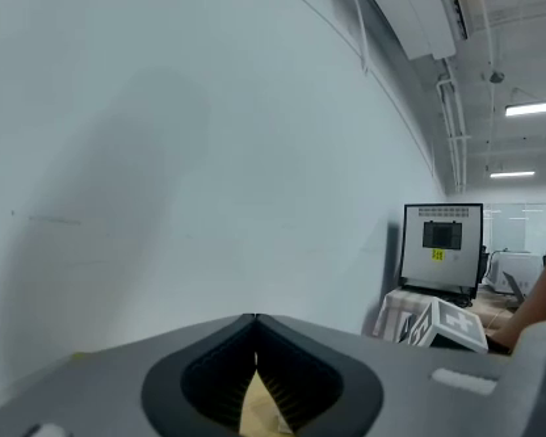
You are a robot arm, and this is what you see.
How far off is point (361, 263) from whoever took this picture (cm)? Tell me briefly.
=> 90.1cm.
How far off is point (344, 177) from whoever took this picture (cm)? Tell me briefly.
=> 78.3cm.
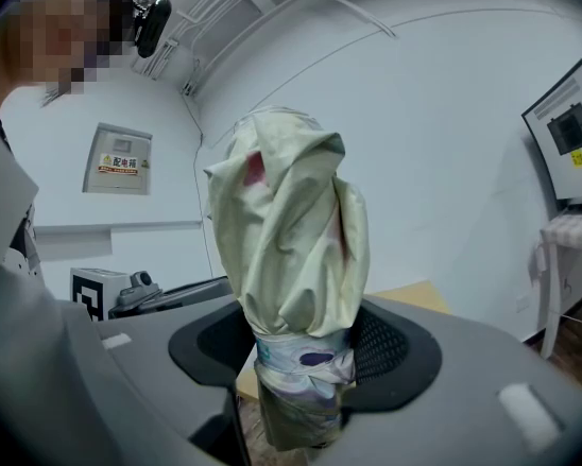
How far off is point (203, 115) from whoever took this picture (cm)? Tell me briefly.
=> 132.0cm.
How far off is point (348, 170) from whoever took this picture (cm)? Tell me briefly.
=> 71.4cm.
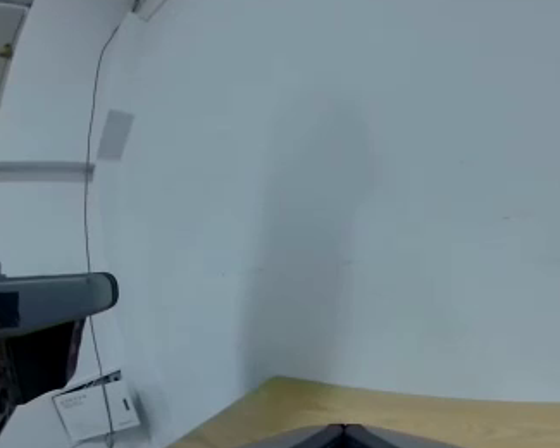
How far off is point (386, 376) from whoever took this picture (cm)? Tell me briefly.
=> 38.7cm.
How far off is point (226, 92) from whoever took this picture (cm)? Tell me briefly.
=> 68.2cm.
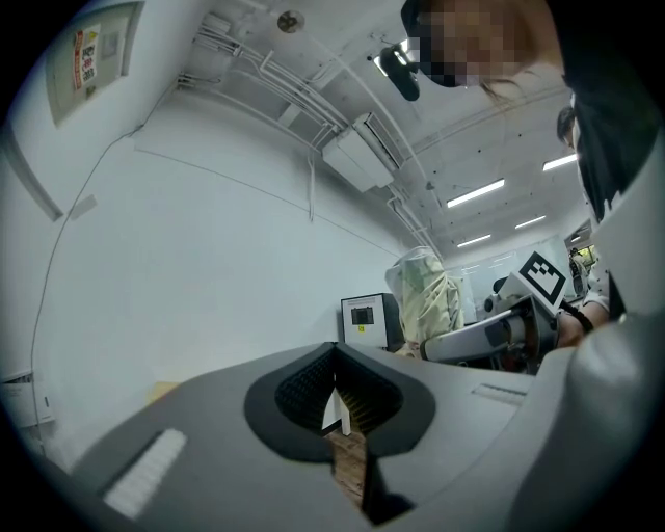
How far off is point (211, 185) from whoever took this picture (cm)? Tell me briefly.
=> 90.4cm.
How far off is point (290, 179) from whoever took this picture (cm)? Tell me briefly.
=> 149.1cm.
